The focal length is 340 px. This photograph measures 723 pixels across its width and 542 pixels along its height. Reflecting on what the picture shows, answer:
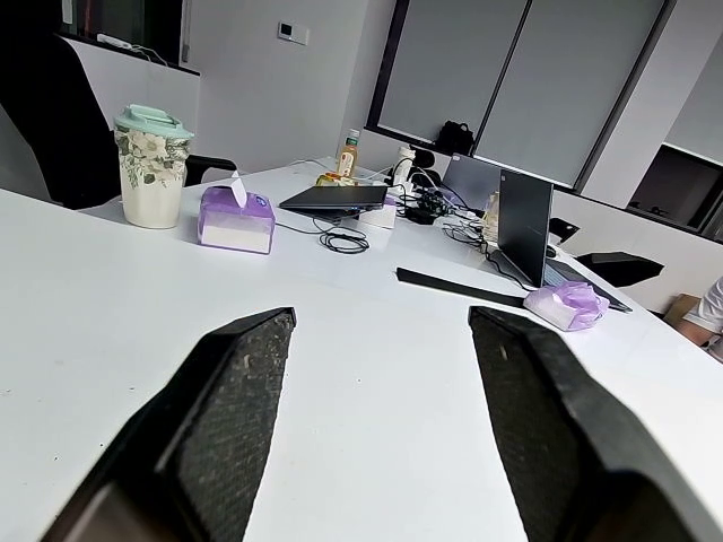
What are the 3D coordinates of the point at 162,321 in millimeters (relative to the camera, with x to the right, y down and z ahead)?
(-200, 26, 325)

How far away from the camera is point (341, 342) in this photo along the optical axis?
379 mm

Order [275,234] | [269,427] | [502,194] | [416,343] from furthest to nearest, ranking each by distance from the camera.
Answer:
[502,194] → [275,234] → [416,343] → [269,427]

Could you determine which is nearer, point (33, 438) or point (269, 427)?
point (269, 427)

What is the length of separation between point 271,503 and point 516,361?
0.649 ft

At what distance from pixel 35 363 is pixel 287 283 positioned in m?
0.262

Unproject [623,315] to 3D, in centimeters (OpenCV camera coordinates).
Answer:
(57.6, 5.0, 79.4)

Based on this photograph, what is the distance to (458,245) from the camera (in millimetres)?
961

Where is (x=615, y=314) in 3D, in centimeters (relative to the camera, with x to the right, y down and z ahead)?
(55.1, 4.7, 78.6)

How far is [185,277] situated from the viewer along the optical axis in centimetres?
40.6

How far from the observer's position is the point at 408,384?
346mm

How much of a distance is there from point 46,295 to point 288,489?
0.289 m

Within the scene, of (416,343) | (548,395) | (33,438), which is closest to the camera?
(548,395)

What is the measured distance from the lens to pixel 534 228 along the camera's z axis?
79.7cm

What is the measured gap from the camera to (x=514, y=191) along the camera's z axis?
900 millimetres

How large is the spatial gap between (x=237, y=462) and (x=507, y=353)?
0.199 feet

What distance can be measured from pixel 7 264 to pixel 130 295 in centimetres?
11.7

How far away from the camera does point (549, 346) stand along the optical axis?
69mm

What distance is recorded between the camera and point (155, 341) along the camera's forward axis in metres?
0.299

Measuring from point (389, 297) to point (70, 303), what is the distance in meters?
0.367

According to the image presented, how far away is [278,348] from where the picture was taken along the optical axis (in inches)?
3.57

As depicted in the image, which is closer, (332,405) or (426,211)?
(332,405)

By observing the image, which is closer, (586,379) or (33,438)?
(586,379)
